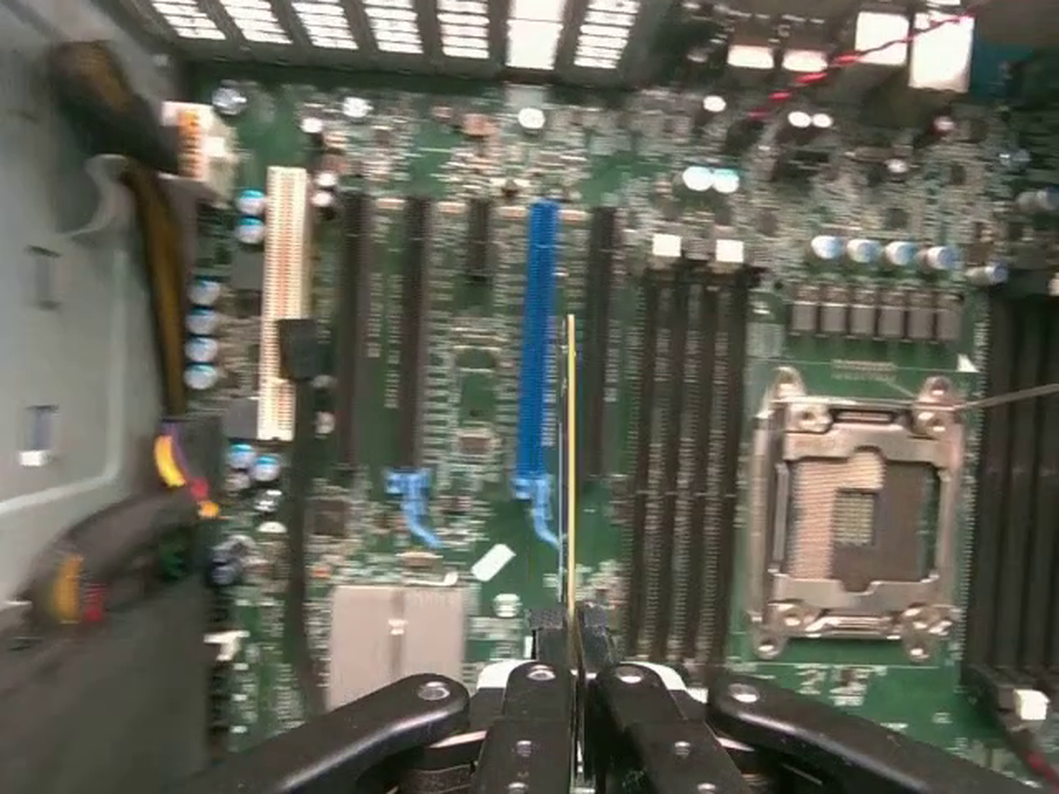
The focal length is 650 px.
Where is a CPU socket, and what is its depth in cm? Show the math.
Location: (854, 478)
Endpoints: (848, 637), (860, 400)
Span in pixels = √((860 - 848)² + (637 - 400)²) = 237 px
Real span ≈ 8.3 cm
Distance = focal length × real span / span in pixels = 650 × 8.3 / 237 = 22.8 cm
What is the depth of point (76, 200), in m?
0.17
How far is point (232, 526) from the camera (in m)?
0.22
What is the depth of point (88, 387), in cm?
17.7
